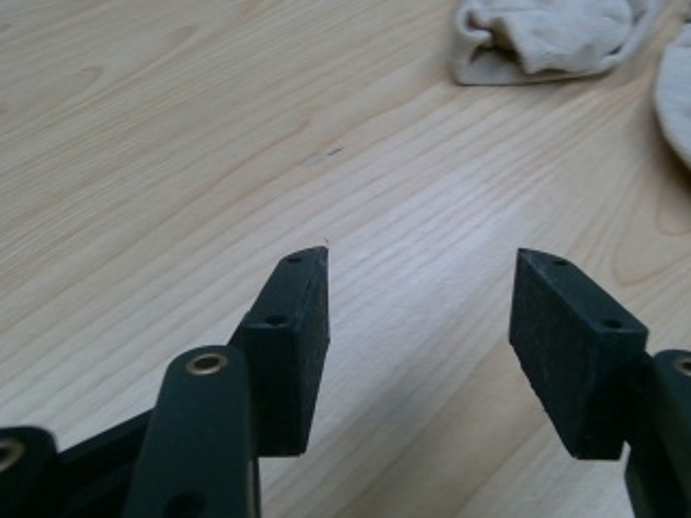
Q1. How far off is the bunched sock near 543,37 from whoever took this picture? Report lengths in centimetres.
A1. Somewhere near 19.3 centimetres.

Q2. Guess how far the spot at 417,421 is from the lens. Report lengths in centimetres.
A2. Somewhere near 12.7 centimetres.

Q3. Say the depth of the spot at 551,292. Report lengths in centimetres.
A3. 8.1 centimetres from the camera.

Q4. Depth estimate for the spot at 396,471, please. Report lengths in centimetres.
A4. The camera is 12.1 centimetres from the spot at 396,471.

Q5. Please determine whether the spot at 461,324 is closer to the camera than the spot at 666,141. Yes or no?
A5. yes

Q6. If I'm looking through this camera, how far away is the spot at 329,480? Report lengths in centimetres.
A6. The camera is 12.0 centimetres from the spot at 329,480.

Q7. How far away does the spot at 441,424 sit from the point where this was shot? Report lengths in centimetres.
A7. Around 12.7 centimetres.

